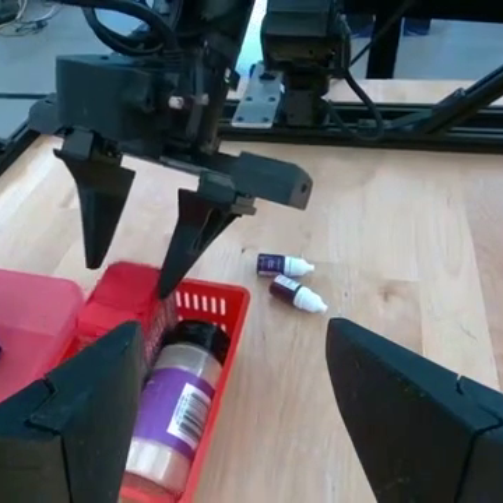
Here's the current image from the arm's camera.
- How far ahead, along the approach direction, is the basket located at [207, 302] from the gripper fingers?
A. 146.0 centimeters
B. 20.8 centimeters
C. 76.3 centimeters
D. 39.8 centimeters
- B
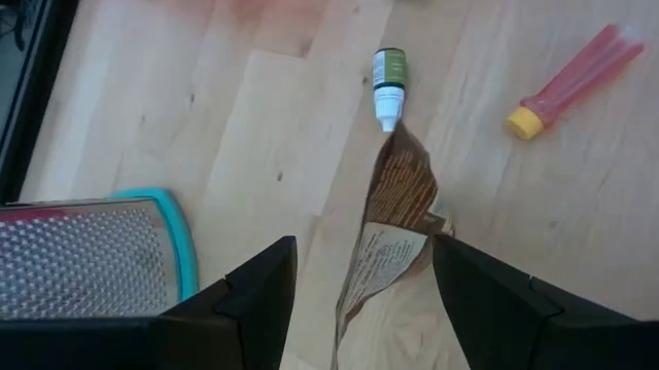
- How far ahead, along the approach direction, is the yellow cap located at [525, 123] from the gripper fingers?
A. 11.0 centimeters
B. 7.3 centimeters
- B
